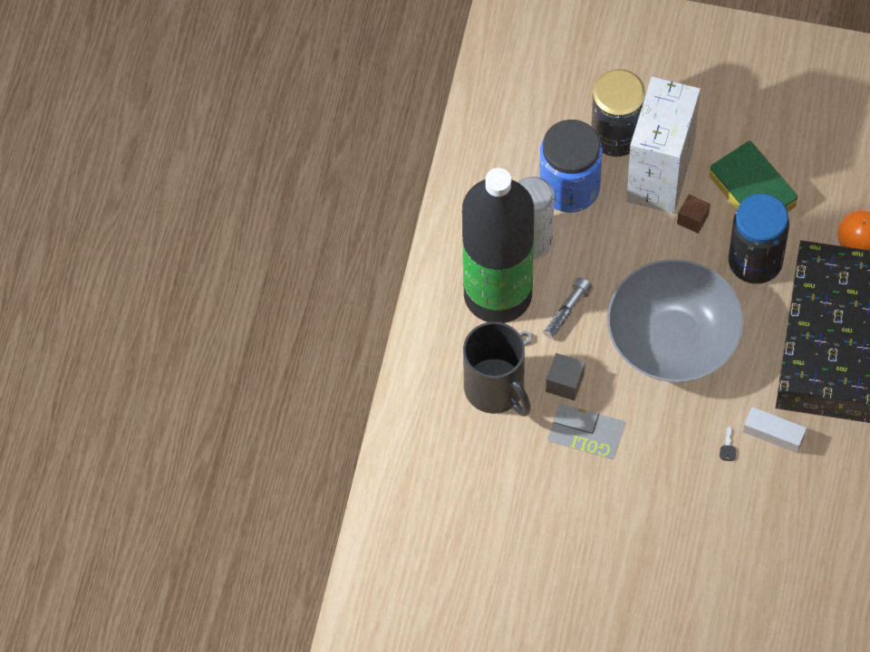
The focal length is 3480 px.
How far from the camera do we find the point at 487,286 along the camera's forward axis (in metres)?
4.318

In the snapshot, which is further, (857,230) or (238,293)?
(238,293)

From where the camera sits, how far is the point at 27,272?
5.340m

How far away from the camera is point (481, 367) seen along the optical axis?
4381 millimetres

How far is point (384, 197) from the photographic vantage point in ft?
17.667

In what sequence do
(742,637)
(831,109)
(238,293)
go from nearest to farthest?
(742,637) < (831,109) < (238,293)

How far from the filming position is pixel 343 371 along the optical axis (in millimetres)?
5260

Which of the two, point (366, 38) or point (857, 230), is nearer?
point (857, 230)

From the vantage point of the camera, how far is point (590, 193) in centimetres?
444.1

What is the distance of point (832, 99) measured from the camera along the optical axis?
14.899ft

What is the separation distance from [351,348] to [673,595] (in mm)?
1146

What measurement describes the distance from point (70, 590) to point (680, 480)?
3.861ft

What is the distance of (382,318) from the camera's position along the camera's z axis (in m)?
5.297

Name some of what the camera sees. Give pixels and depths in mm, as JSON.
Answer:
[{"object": "cube", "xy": [565, 377], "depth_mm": 4336}, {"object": "bottle", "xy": [497, 248], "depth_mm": 4218}]

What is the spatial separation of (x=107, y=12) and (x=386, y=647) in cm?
164.5

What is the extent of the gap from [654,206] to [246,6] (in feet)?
4.146

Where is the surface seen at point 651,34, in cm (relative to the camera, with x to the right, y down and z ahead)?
(28.5, -38.4, 458.6)

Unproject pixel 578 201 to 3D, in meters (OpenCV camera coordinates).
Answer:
(0.183, -0.159, 4.444)
